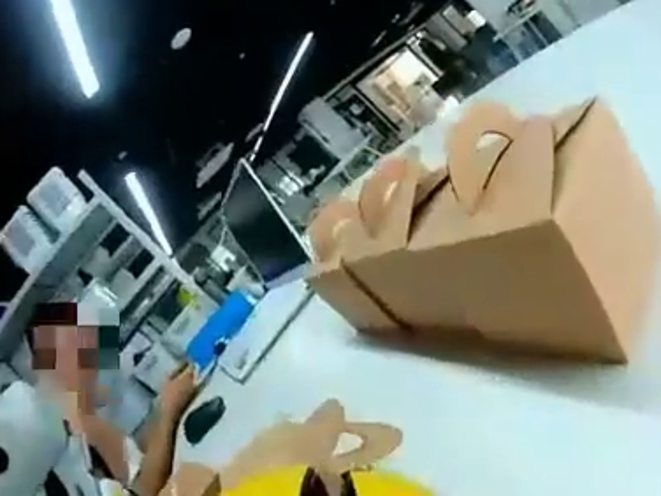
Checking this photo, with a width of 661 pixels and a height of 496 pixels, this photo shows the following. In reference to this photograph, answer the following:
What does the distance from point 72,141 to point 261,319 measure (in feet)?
9.808

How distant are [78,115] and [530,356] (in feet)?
10.944

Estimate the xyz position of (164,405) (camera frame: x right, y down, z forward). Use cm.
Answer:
(-42.0, 38.4, 80.1)

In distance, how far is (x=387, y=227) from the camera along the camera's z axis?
0.224 meters

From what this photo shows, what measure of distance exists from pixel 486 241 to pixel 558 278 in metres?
0.032

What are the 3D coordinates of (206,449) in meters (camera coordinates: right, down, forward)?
(-0.185, 0.293, 0.467)

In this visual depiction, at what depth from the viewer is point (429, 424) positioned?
195 millimetres

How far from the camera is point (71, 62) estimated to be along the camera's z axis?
1733 mm

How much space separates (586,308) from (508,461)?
7.8cm

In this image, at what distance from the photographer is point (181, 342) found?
206.6 centimetres

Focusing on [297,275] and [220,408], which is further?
[297,275]

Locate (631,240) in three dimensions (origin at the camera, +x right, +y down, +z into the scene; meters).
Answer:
(0.122, -0.008, 0.114)

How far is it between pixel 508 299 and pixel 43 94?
2924 millimetres

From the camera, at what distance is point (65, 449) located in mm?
156

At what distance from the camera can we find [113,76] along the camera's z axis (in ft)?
7.964

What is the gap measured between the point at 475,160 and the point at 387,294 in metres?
0.130

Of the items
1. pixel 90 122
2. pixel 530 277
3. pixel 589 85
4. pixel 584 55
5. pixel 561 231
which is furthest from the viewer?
pixel 90 122

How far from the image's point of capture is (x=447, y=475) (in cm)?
15.3

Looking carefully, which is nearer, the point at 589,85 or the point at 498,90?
the point at 589,85

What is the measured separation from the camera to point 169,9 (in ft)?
7.510

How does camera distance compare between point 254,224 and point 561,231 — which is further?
point 254,224

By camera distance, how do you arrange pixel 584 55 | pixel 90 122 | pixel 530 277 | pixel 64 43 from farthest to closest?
pixel 90 122 → pixel 64 43 → pixel 584 55 → pixel 530 277

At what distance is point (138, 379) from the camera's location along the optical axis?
2076mm
